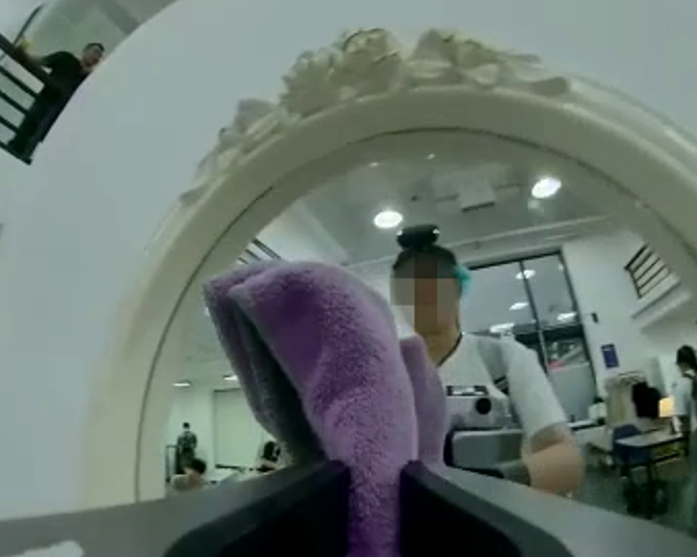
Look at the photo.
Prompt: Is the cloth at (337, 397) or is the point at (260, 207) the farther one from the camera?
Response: The point at (260, 207) is the more distant one.

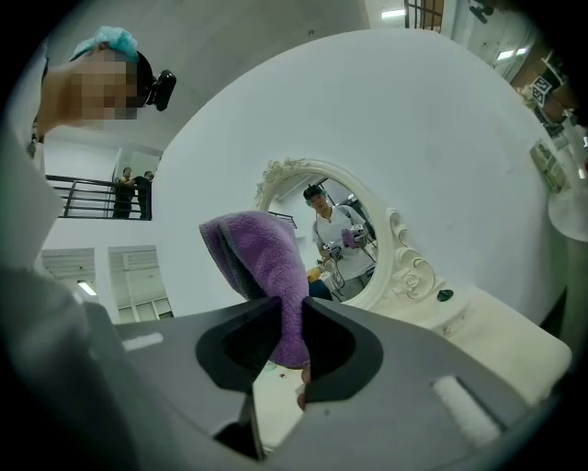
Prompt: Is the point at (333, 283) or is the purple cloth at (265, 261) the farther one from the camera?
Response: The point at (333, 283) is the more distant one.

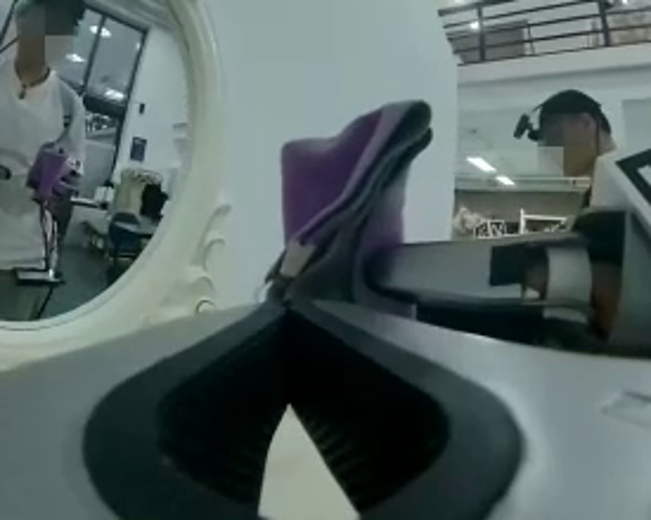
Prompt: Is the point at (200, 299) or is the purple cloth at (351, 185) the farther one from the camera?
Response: The point at (200, 299) is the more distant one.

